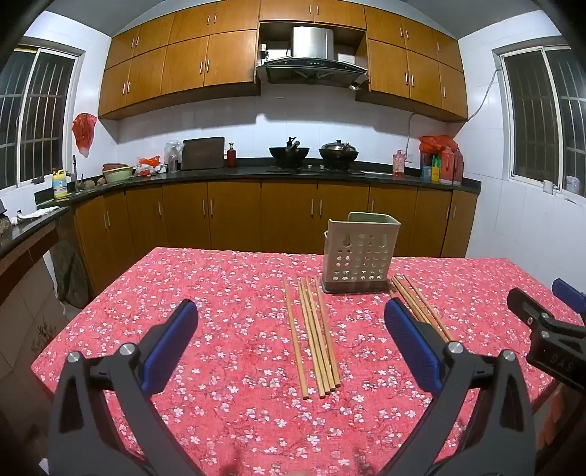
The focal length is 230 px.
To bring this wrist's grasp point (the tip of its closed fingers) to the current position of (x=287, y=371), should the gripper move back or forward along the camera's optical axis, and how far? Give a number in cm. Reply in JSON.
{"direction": "forward", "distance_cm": 11.3}

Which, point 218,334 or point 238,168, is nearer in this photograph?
point 218,334

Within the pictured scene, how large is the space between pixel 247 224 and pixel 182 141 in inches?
43.61

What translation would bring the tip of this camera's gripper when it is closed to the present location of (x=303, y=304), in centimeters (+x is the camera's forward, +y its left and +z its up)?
(24.5, -1.9, -7.7)

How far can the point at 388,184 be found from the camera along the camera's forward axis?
1489 millimetres

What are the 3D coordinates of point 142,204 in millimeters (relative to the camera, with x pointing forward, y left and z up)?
(1452, 1161, 266)

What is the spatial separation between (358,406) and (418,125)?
2462 millimetres

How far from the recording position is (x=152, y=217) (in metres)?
1.49

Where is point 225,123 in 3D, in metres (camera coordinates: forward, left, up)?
(1.812, 0.619, 1.056)

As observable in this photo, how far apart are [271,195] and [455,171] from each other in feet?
5.68

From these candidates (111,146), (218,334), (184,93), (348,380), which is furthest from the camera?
(111,146)

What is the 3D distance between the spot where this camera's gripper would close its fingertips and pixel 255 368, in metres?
0.18

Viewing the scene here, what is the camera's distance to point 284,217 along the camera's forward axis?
1543mm

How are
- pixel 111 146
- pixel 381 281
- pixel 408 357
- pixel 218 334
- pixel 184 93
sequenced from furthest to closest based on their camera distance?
pixel 111 146, pixel 184 93, pixel 381 281, pixel 218 334, pixel 408 357

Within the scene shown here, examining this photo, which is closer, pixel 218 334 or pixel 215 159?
pixel 218 334

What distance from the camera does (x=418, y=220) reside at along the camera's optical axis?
158.5 centimetres

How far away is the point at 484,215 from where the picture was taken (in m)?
1.45

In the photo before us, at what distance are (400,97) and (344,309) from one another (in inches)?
74.34

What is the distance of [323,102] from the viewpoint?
1.78m

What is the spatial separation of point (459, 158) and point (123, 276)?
2478 millimetres

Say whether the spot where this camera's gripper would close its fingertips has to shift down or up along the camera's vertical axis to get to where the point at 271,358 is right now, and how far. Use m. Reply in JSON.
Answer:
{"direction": "down", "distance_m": 0.122}

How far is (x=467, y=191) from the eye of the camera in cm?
150.7

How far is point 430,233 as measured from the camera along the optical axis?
1.63 m

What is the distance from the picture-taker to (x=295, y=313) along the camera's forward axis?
0.36 m

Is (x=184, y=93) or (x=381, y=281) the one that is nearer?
(x=381, y=281)

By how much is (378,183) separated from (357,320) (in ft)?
4.46

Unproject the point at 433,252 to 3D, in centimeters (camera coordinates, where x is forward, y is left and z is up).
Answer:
(168.9, -122.8, -11.6)
